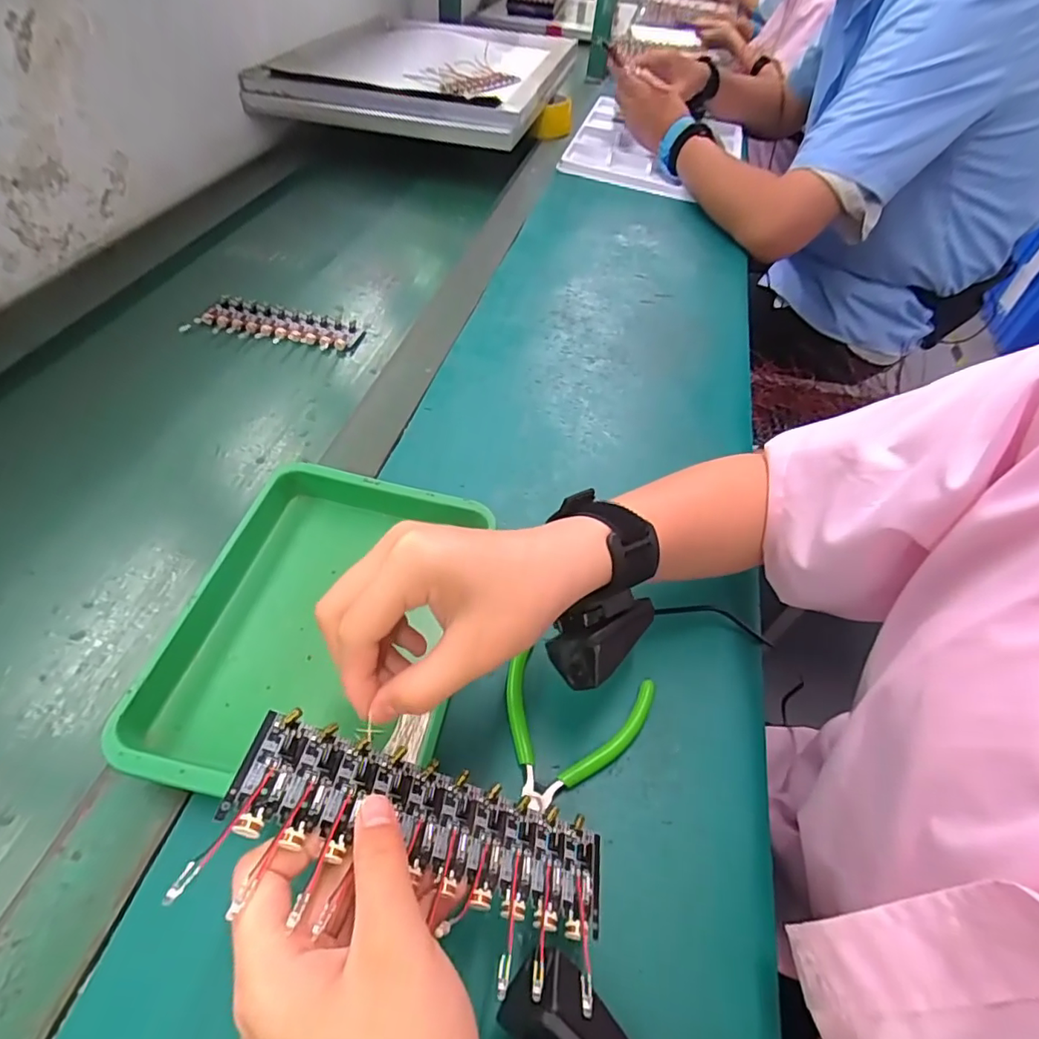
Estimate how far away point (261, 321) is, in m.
0.554
